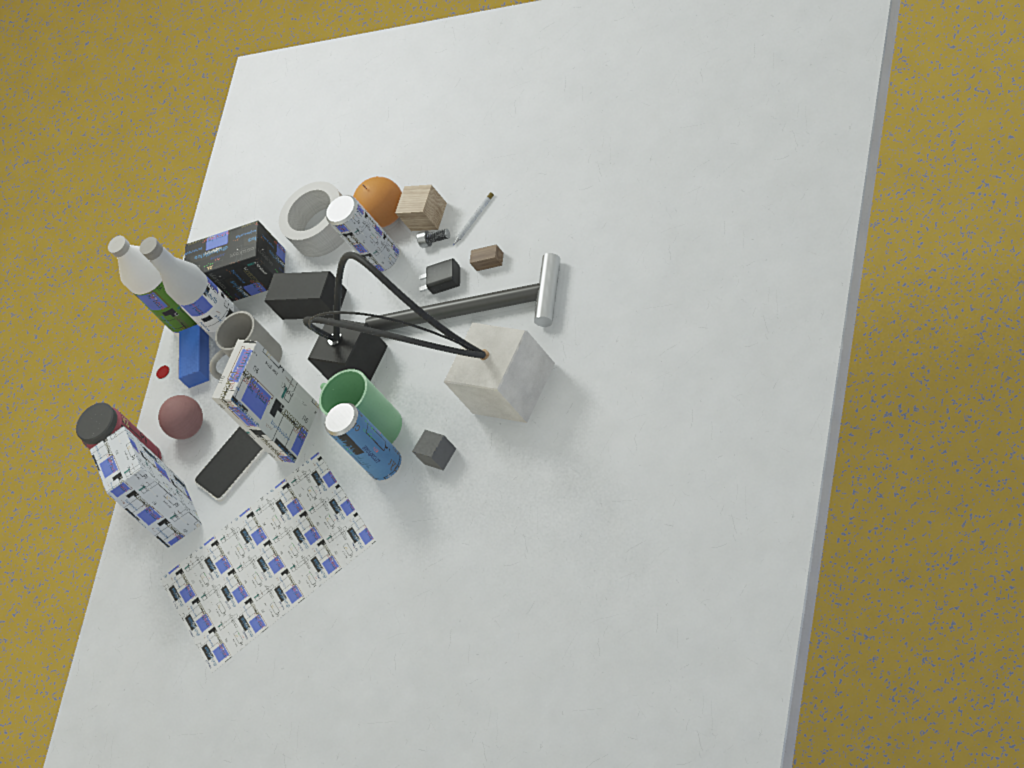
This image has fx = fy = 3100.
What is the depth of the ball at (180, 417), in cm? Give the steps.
True span ≈ 6.5 cm
Edges: (180, 395), (180, 439)
Apparent span = 439 - 395 = 44 px
Depth = focal length × true span / apparent span = 3100 × 6.5 / 44 = 458.0 cm
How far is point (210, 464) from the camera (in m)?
4.572
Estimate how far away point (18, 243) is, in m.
6.415
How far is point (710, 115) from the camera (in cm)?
448.2
